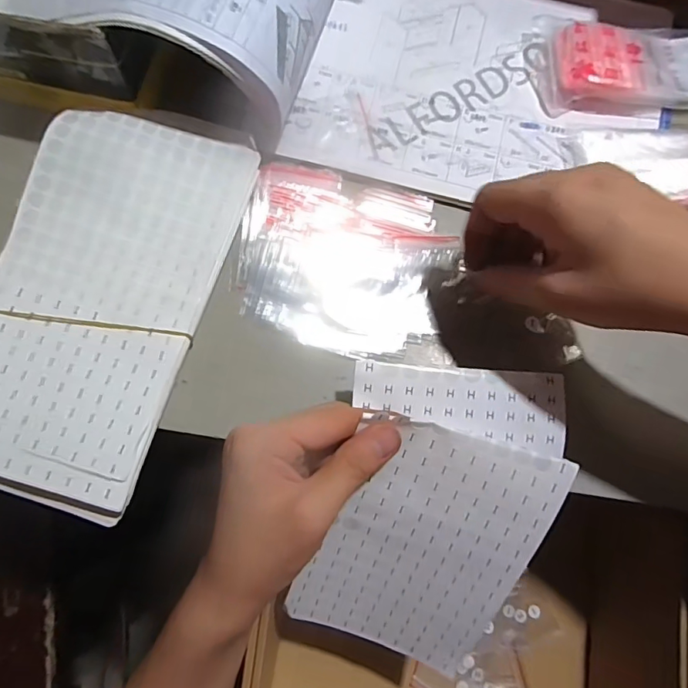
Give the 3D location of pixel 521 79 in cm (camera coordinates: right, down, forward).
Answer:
(13.3, -19.7, 38.2)

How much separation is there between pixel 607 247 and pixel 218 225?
22.4cm

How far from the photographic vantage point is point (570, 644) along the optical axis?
0.40m

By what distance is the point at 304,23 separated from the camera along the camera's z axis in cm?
32.4

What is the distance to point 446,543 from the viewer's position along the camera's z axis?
285 millimetres

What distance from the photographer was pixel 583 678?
15.55 inches

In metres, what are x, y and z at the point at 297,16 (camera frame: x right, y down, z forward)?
(-0.029, -0.202, 0.318)

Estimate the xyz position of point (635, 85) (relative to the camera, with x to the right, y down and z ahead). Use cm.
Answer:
(20.6, -18.1, 35.9)

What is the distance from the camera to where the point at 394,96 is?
0.37 metres

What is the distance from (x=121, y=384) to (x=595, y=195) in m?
0.27

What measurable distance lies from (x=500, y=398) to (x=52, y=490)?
26.2 cm

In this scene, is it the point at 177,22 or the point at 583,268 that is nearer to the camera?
the point at 583,268

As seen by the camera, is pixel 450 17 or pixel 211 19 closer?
pixel 211 19

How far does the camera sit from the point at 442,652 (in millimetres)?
315

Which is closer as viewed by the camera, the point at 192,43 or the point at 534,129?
the point at 192,43

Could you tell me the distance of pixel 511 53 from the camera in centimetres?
38.8

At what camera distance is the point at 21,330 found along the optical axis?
29.6cm

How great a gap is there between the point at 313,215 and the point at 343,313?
2.74 inches

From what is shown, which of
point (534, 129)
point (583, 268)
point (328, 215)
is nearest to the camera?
point (583, 268)

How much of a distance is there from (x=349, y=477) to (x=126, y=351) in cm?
15.6

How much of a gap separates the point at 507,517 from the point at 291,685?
251 millimetres

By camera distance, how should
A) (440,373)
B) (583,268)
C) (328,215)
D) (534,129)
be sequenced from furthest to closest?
(534,129)
(328,215)
(440,373)
(583,268)

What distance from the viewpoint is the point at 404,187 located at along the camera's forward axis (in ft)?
1.15
